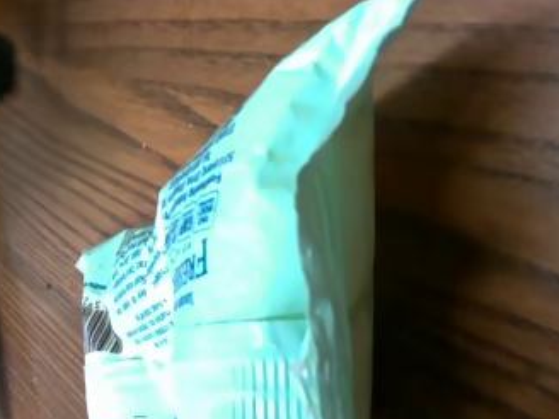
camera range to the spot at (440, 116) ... 83 mm
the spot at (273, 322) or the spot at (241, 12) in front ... the spot at (273, 322)
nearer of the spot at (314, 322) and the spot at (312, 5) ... the spot at (314, 322)
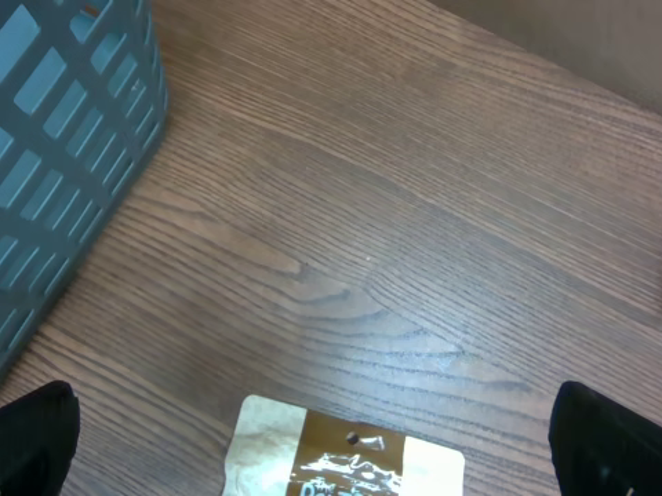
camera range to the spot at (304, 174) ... 343 mm
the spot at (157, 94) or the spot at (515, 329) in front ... the spot at (157, 94)
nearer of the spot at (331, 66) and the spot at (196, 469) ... the spot at (196, 469)
